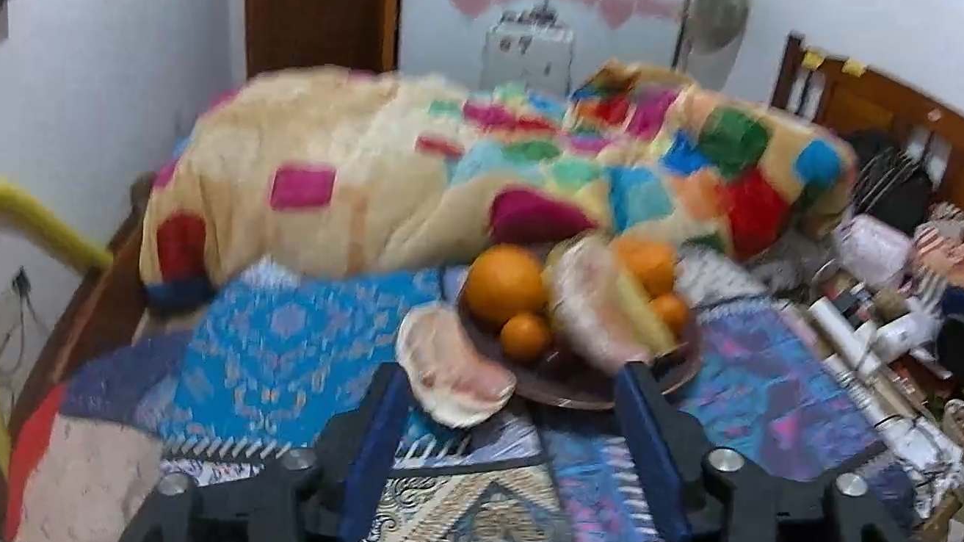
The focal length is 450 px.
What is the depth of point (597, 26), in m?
1.996
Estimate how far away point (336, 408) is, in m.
0.269
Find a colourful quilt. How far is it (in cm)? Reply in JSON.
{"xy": [330, 172], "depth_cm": 59.1}
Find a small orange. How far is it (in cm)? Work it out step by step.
Location: (526, 338)
Endpoints: (508, 321), (541, 354)
Size in the image = √((541 - 508)² + (354 - 321)²) = 47 px
True size ≈ 3.2 cm
Depth = focal length × true size / size in the image = 450 × 3.2 / 47 = 30.6 cm
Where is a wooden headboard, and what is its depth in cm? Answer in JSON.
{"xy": [836, 79], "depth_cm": 122.0}
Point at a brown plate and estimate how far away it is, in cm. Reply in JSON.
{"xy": [579, 388], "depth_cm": 29.2}
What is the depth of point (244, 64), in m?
2.203
